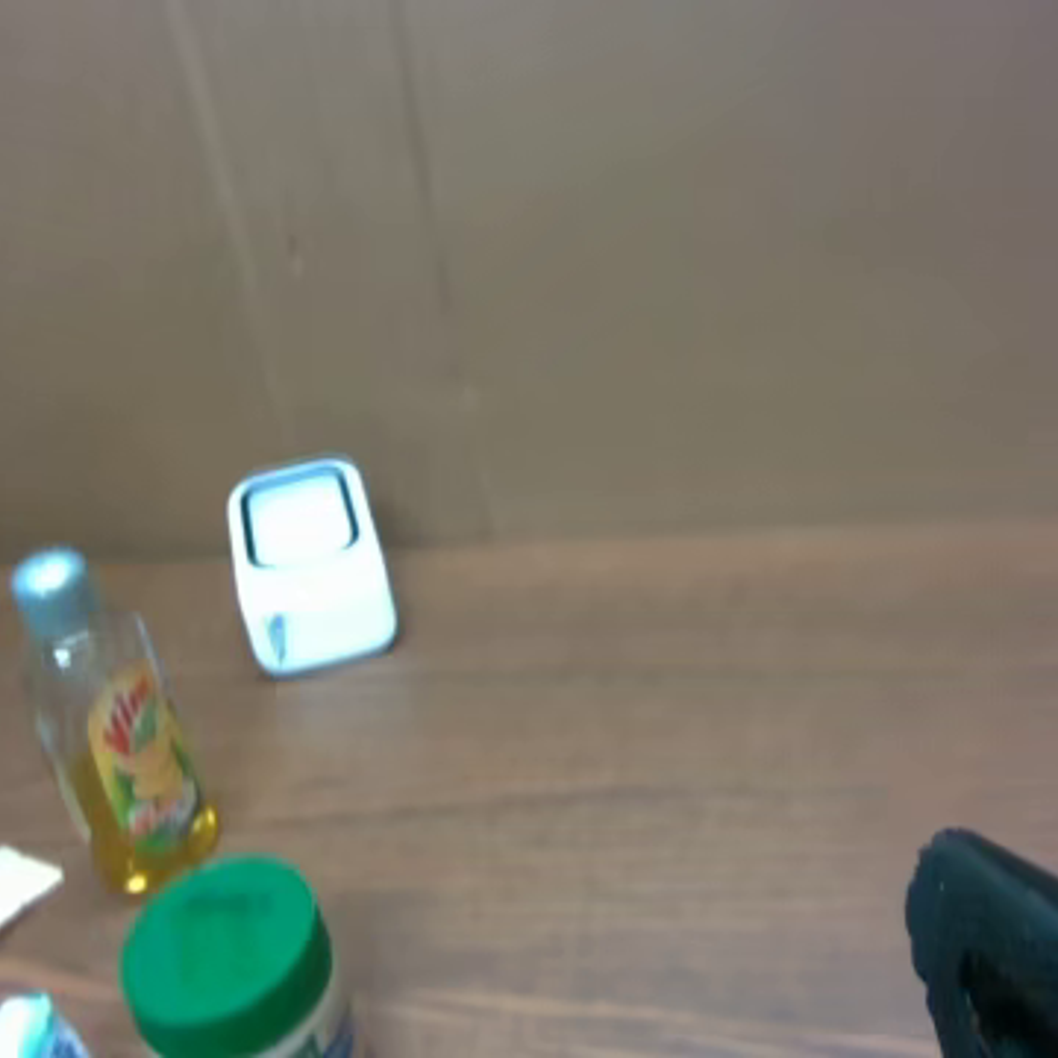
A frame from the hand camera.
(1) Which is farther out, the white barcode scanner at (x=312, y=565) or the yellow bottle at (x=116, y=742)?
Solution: white barcode scanner
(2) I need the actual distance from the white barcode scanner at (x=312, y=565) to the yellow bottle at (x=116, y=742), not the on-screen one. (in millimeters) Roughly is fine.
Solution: 190
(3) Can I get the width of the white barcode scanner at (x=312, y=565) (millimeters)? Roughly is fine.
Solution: 92
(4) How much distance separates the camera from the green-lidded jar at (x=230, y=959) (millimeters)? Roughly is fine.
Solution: 301
